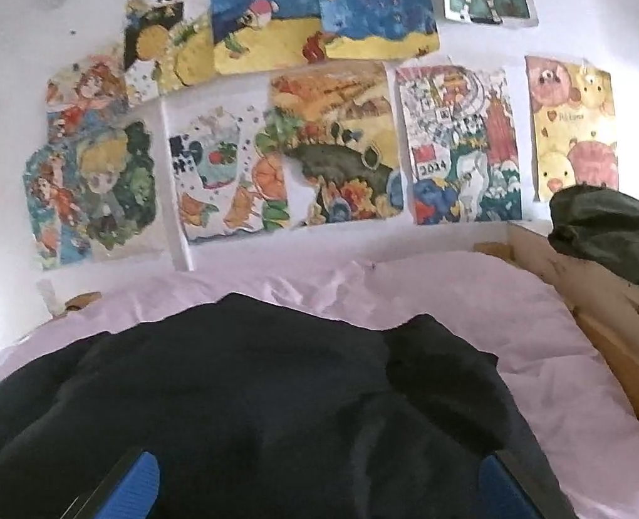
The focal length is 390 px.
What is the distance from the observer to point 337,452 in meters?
0.18

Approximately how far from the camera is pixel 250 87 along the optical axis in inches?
32.65

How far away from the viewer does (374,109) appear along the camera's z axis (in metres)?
0.81

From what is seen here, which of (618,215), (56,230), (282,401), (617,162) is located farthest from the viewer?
(56,230)

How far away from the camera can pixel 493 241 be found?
0.84m

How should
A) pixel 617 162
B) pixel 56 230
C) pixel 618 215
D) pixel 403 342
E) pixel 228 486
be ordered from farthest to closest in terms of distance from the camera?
pixel 56 230
pixel 617 162
pixel 618 215
pixel 403 342
pixel 228 486

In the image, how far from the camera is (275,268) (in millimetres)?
836

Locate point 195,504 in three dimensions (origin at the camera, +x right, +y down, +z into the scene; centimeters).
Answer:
(-6.2, 11.7, 15.2)

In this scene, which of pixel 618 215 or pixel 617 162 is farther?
pixel 617 162

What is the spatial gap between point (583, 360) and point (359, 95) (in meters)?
0.69

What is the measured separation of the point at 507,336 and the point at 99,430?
0.43 meters

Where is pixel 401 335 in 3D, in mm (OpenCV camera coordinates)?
(74, 68, 336)

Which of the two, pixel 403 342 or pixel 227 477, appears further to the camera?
pixel 403 342

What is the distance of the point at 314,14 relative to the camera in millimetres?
767

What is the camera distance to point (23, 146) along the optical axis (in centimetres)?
90.9

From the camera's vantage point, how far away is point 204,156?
875 millimetres

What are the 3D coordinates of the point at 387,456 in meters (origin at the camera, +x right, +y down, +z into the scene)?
(0.036, 0.100, 0.176)

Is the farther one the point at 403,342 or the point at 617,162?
the point at 617,162

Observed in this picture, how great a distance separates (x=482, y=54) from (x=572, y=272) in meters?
0.56

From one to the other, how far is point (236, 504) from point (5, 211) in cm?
133.1

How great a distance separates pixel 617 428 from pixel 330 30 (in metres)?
0.89

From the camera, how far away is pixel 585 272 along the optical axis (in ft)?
1.54

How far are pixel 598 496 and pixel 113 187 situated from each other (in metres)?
1.11
